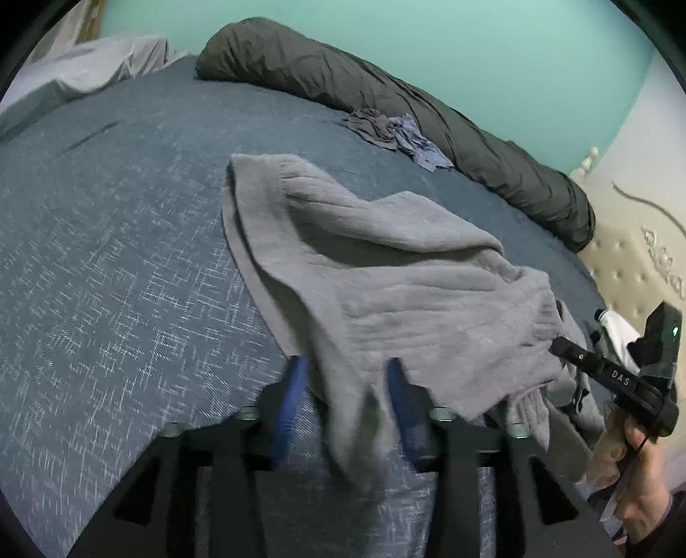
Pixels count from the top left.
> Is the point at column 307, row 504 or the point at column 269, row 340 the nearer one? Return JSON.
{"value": "point at column 307, row 504"}
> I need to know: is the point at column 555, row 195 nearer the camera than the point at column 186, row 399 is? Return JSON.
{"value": false}
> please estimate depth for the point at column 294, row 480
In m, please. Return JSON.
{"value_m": 0.129}
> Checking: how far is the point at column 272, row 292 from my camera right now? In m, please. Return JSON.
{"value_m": 0.194}
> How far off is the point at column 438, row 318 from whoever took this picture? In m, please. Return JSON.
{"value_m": 0.193}
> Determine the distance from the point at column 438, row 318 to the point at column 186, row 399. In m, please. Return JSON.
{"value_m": 0.185}
